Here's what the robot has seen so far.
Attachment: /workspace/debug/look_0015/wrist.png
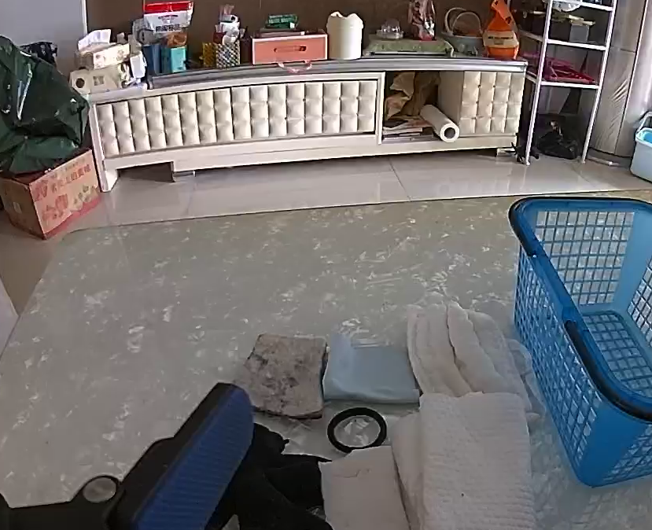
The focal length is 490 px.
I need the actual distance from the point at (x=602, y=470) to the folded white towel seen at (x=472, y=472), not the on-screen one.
100 millimeters
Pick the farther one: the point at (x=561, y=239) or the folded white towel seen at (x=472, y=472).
the point at (x=561, y=239)
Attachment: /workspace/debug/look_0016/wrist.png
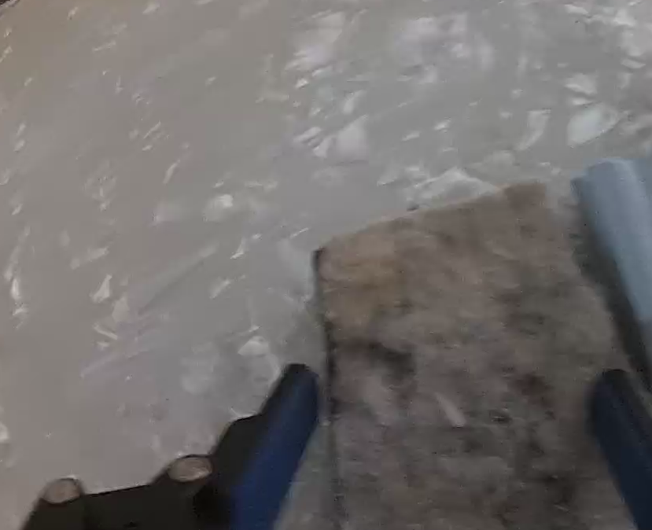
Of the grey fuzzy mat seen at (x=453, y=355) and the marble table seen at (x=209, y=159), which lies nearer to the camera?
the grey fuzzy mat
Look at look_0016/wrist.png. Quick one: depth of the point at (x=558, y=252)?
124 millimeters
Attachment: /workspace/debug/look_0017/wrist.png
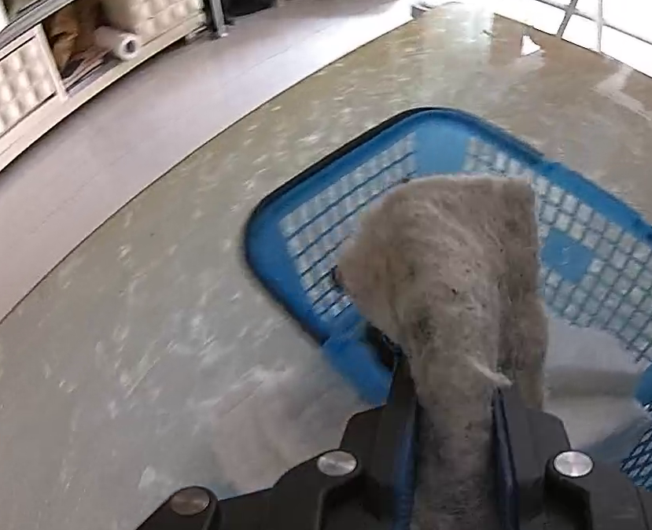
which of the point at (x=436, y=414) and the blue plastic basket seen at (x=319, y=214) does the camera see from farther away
the blue plastic basket seen at (x=319, y=214)
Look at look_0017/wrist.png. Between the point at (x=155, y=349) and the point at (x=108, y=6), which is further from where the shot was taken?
the point at (x=108, y=6)
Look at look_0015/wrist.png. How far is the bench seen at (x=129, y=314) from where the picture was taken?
530 millimeters
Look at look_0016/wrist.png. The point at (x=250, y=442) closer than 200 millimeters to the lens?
yep
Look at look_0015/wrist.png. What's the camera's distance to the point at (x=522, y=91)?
1739 millimeters
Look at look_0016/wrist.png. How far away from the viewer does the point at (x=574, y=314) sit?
118 millimeters
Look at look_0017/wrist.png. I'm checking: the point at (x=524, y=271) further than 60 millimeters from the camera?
yep
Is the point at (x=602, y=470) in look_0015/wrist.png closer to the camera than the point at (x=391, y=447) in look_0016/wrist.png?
nope
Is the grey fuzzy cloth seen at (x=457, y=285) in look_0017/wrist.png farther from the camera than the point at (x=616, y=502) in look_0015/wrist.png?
nope
